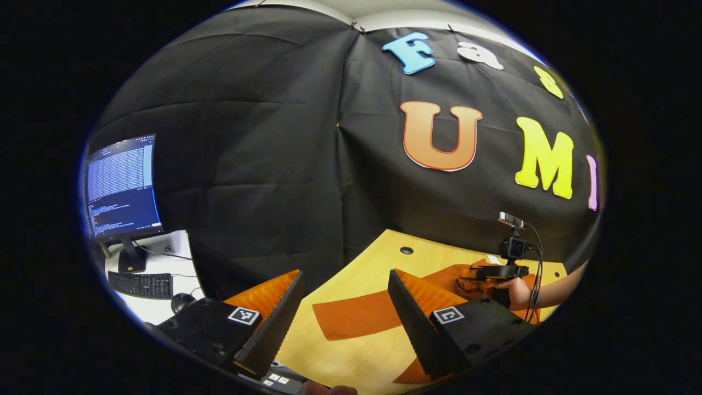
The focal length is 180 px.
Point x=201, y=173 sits 43.4 centimeters from the camera.
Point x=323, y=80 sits 56.1 centimeters from the camera.
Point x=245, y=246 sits 58.4 centimeters from the camera.
